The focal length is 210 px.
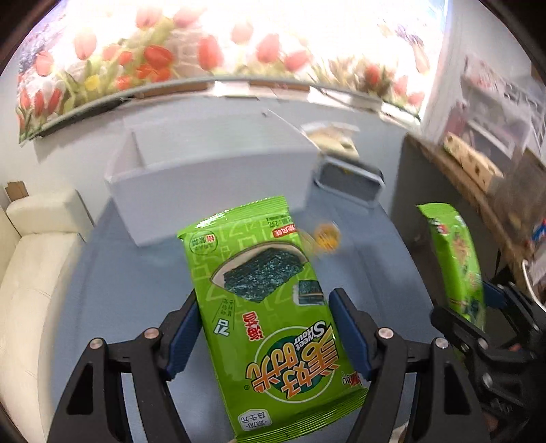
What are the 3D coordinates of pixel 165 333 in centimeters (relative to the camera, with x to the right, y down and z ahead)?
(-4.5, 4.3, 7.6)

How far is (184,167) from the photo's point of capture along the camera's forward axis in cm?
22.0

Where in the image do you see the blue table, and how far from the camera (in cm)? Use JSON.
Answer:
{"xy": [136, 290], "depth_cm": 22.6}

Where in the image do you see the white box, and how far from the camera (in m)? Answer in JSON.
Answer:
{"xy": [211, 177], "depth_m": 0.245}

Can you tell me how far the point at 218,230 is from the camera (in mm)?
132

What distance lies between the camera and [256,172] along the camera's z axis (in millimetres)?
268

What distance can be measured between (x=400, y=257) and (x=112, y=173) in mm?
453

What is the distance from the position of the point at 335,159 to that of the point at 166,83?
0.445 metres

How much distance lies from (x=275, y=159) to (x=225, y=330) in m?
0.225

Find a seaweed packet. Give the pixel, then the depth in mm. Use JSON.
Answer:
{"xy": [269, 306], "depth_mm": 107}

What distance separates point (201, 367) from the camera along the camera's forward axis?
18.1cm

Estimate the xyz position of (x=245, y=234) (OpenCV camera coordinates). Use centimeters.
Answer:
(-1.5, -0.1, 13.1)

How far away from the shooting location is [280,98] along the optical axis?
47.7 centimetres

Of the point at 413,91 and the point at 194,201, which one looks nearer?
the point at 194,201

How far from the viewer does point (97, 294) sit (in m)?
0.207

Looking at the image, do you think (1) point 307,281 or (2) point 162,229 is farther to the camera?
(2) point 162,229

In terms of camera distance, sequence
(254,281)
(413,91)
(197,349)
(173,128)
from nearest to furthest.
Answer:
1. (254,281)
2. (197,349)
3. (173,128)
4. (413,91)

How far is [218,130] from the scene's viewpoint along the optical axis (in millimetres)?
386

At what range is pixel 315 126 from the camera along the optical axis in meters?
0.380

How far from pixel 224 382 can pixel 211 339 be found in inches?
0.96
